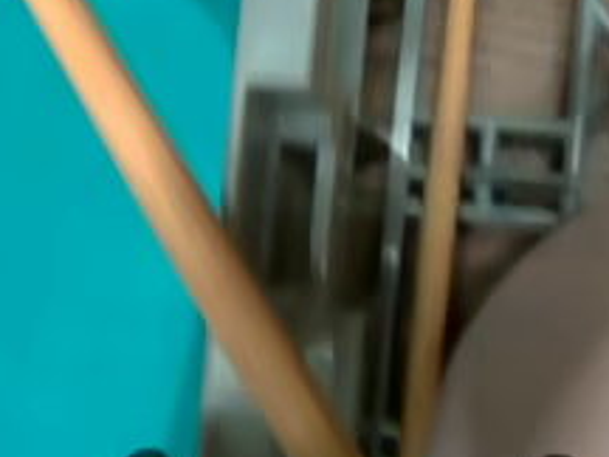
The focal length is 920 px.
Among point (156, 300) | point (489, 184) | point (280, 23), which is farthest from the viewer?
point (156, 300)

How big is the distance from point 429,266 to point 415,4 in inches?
2.07

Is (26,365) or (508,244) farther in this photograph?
(26,365)

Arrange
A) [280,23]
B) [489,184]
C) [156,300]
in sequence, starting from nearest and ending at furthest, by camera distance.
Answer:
[280,23] → [489,184] → [156,300]

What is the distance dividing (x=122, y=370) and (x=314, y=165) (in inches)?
4.12

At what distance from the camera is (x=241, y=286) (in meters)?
0.097

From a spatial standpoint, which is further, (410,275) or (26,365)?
(26,365)

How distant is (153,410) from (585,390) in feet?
0.401

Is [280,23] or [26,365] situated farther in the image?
[26,365]

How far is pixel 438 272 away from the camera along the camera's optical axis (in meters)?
0.176

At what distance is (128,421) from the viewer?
0.682 feet

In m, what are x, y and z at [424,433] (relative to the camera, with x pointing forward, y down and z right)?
(0.174, 0.038, 0.023)

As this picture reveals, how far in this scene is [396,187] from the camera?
0.179 m

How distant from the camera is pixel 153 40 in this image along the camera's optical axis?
0.675 feet

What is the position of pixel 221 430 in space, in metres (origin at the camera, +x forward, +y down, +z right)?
(0.105, 0.022, -0.009)

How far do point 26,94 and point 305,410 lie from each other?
141 millimetres

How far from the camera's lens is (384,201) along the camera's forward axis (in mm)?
178

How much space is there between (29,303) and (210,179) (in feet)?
0.165

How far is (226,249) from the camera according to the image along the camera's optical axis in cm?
9.8

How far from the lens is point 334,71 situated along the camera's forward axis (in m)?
0.116

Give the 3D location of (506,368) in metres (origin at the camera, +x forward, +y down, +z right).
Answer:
(0.127, 0.019, 0.028)

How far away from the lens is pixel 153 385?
0.678 feet
